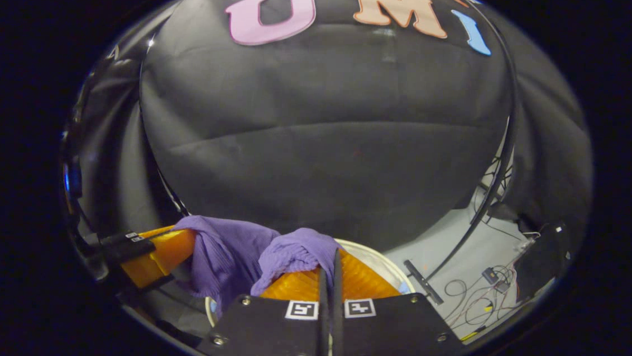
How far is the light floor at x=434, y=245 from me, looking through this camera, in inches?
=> 36 in
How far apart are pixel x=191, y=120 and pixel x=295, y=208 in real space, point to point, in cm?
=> 46 cm
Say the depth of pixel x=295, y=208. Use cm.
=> 60 cm
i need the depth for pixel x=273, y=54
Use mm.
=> 343 mm
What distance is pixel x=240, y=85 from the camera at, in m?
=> 0.38 m
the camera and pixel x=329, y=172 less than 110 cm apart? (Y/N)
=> Y
